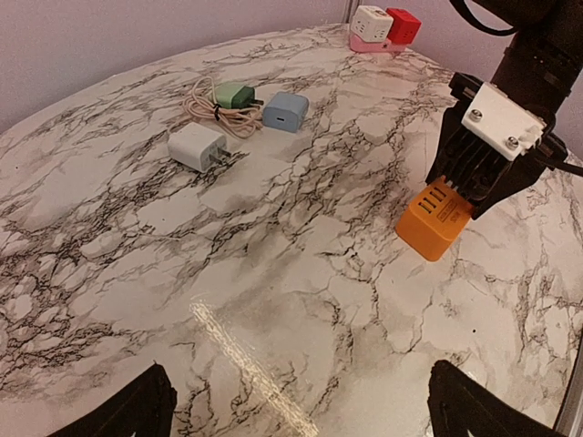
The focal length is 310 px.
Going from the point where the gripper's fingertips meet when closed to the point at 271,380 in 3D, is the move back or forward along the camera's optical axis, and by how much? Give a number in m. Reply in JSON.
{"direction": "forward", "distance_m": 0.083}

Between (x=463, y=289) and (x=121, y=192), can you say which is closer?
(x=463, y=289)

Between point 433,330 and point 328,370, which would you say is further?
point 433,330

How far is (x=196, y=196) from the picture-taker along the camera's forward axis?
262mm

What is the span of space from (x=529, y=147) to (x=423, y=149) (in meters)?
0.219

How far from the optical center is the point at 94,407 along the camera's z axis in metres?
0.144

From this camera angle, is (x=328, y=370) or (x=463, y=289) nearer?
(x=328, y=370)

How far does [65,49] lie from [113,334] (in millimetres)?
440

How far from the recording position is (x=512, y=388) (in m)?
0.176

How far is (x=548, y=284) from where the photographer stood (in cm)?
24.0

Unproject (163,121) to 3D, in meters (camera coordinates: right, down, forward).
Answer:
(-0.159, -0.123, 0.330)

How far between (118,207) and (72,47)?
0.331m

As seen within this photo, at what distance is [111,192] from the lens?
0.839ft

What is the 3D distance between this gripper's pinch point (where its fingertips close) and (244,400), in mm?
96

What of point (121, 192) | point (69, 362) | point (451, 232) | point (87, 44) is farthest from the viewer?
point (87, 44)

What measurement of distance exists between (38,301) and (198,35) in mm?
516

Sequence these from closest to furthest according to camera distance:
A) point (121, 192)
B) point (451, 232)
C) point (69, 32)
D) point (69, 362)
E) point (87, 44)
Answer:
point (69, 362) → point (451, 232) → point (121, 192) → point (69, 32) → point (87, 44)

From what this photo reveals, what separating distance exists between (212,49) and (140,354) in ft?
1.685

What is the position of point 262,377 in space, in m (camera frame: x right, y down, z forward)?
(-0.021, 0.095, 0.176)

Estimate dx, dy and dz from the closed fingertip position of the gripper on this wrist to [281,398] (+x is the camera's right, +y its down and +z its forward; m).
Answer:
(-0.010, 0.053, 0.076)

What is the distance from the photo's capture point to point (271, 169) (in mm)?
293

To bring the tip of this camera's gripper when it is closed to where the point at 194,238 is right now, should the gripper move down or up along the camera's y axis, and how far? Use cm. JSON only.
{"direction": "up", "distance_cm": 4.3}

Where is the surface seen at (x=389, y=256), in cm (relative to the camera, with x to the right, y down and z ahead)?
(7.6, 2.6, 24.4)

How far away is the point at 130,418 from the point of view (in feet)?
0.214

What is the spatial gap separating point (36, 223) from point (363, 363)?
12.21 inches

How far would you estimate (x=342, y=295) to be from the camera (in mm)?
218

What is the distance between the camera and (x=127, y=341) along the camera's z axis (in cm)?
17.7
